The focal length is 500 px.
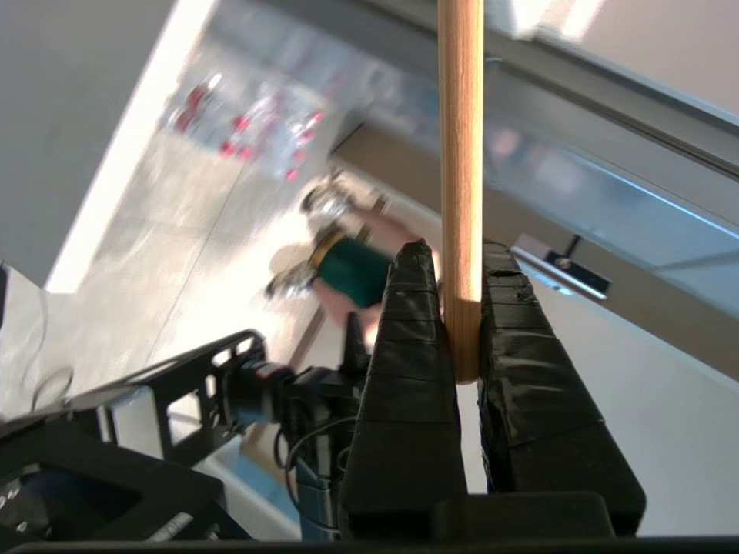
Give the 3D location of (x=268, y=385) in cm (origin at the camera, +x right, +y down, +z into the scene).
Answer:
(-13.3, 14.3, 66.4)

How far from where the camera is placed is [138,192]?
135.1 centimetres

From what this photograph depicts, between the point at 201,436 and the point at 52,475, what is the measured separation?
0.766 feet

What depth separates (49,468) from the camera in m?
0.46

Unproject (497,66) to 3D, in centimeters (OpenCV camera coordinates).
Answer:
(14.2, -23.5, 55.2)

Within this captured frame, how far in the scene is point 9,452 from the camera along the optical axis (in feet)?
1.54

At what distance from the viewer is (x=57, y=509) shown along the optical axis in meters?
0.45

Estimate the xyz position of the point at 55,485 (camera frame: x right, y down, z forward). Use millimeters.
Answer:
(-275, 183, 450)

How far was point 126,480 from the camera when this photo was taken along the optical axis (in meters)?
0.43

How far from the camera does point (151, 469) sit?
1.460 feet

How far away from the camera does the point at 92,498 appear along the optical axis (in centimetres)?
43.8

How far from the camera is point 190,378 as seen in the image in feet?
2.17

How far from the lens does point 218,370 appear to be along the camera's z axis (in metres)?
0.70
